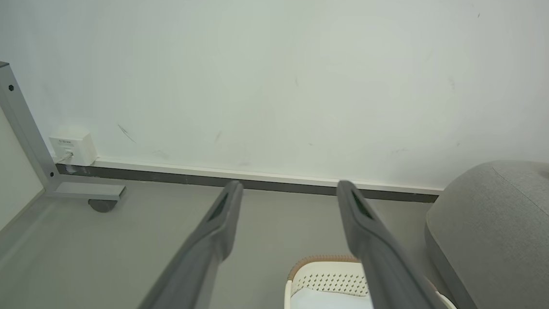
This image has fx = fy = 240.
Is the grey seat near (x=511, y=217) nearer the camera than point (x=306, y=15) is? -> yes
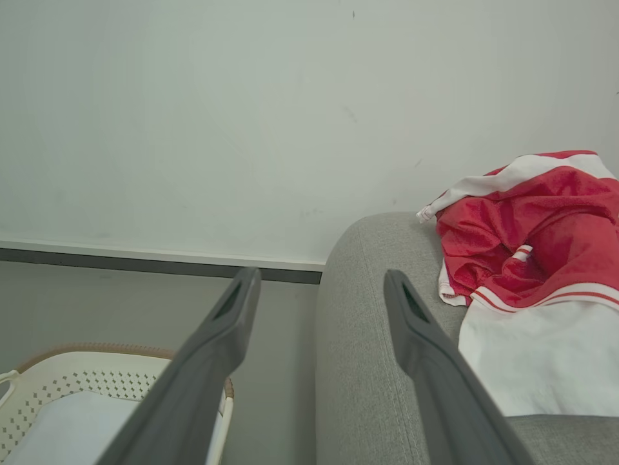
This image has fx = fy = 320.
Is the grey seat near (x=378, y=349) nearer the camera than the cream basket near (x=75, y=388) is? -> yes
